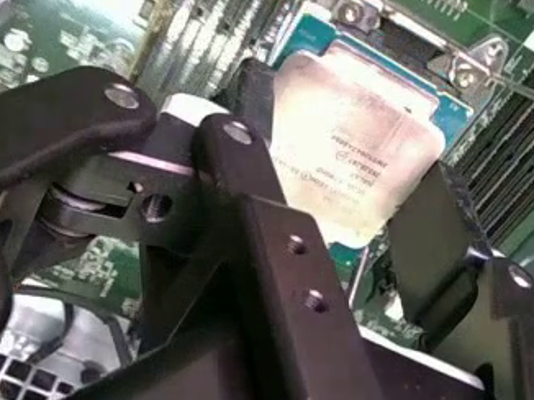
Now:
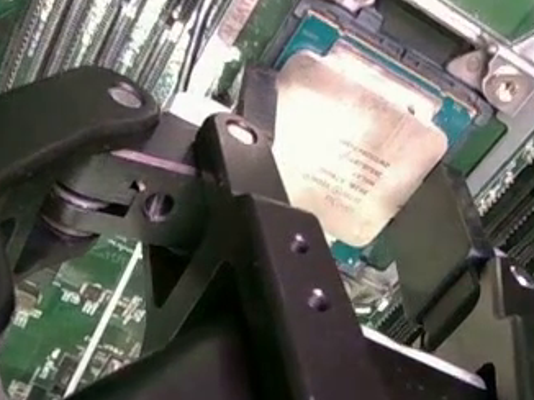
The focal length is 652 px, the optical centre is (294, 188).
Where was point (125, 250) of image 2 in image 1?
hidden
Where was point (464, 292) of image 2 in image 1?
on the gripper
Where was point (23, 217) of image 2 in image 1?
on the gripper
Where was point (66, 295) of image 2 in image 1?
hidden
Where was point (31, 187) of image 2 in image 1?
on the gripper
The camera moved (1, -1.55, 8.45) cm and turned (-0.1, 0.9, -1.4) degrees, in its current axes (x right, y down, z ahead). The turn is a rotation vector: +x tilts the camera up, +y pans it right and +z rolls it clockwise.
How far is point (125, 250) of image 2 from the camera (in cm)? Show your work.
In image 1: hidden, so can't triangulate
Estimated depth ≈ 18.2 cm
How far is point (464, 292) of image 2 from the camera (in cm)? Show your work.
In image 1: it moves with the camera, so can't triangulate
Estimated depth ≈ 12.6 cm
